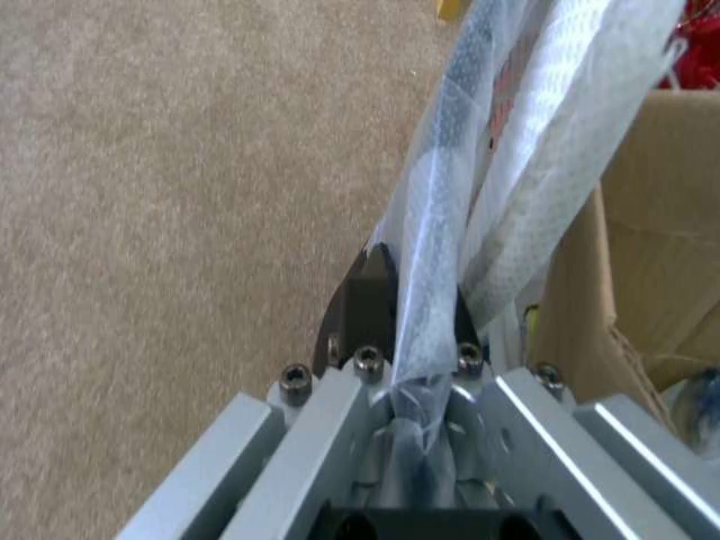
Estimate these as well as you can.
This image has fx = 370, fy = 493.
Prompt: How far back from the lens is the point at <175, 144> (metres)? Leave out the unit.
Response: 0.390

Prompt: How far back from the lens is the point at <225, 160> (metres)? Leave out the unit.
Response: 0.396

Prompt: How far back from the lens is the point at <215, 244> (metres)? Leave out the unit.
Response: 0.363

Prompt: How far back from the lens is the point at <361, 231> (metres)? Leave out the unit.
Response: 0.405

